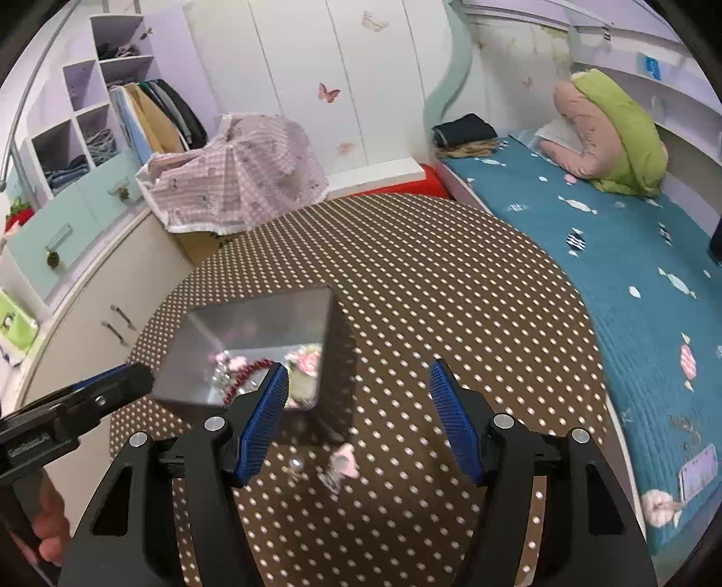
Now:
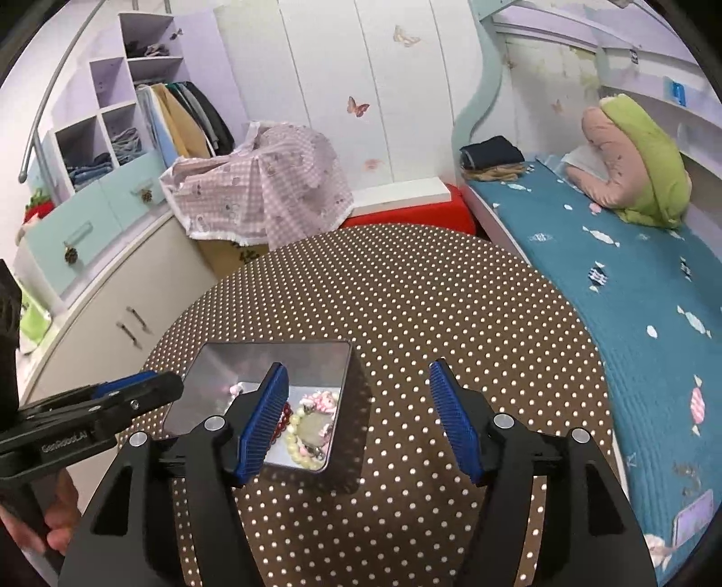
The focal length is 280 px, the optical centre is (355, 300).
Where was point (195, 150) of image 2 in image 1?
[169, 146]
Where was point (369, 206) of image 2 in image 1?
[345, 189]
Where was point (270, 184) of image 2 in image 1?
[245, 172]
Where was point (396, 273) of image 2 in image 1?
[373, 236]
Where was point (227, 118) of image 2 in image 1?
[199, 112]
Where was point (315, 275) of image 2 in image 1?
[294, 246]
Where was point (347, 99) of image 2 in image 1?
[318, 85]
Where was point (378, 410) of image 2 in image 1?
[365, 361]
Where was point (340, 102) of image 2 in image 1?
[311, 89]
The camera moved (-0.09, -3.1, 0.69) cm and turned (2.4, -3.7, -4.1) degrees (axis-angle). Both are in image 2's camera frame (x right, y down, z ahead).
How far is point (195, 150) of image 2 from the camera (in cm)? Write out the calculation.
Same point in image 1: (169, 146)
Lens distortion: too large to triangulate
Depth by eye: about 101.5 cm
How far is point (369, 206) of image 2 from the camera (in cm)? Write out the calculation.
Same point in image 1: (345, 189)
Lens distortion: small
Corrected for the turn = (345, 189) rotated by (-2.4, 3.7, 4.1) degrees = (371, 203)
Shift in y = 203 - 206 = -3 px, too small to triangulate
Depth by eye: about 137.2 cm
